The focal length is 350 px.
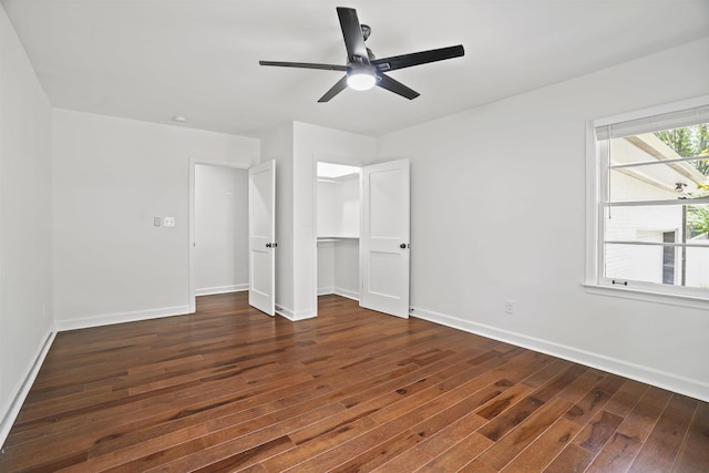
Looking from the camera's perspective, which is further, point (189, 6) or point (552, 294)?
point (552, 294)

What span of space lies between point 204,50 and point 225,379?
254cm

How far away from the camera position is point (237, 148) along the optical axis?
514 centimetres

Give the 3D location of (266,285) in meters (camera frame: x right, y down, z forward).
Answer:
(-1.21, 0.67, 4.82)

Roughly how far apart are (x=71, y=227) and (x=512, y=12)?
484 cm

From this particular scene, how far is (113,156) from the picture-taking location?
14.1 ft

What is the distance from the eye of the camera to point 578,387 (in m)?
2.64

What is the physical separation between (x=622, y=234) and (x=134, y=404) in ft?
13.0

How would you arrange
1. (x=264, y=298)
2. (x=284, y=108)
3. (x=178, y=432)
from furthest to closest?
(x=264, y=298) → (x=284, y=108) → (x=178, y=432)

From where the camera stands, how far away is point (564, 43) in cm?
254

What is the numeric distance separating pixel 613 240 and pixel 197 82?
13.0 feet

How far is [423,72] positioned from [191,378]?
3.17 metres

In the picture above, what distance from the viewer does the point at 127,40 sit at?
252 cm

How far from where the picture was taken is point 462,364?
3.04m

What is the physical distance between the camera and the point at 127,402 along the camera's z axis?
2.38 m

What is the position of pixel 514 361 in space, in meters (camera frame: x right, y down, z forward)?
(1.43, 1.12, 3.12)

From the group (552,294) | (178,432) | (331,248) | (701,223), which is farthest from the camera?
(331,248)

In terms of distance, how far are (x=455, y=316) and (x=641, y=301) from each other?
179cm

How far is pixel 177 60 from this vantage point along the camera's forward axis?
281cm

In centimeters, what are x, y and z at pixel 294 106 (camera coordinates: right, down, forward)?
(-67, -145, 390)

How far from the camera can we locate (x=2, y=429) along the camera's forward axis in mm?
1975

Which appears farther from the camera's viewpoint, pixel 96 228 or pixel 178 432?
pixel 96 228

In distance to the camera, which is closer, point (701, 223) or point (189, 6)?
point (189, 6)
